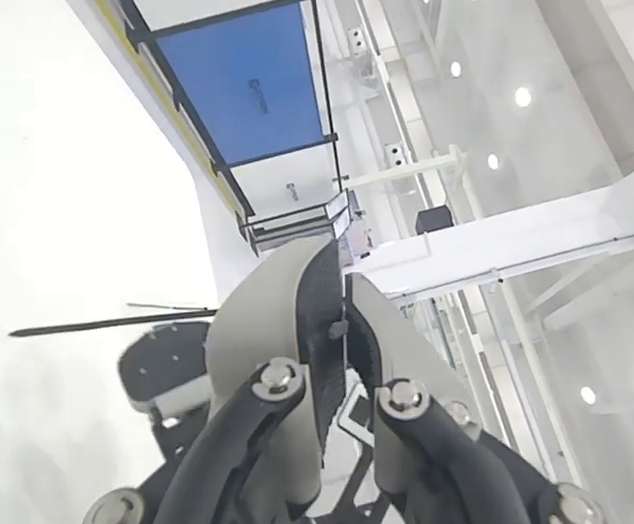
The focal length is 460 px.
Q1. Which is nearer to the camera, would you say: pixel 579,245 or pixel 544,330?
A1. pixel 579,245

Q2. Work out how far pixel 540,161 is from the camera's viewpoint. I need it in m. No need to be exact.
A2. 3.8 metres

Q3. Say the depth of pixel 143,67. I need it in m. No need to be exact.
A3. 1.9 metres

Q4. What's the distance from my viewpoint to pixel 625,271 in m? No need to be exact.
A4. 3.3 metres

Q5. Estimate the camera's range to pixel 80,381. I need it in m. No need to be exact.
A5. 0.3 metres

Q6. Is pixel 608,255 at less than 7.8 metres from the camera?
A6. yes

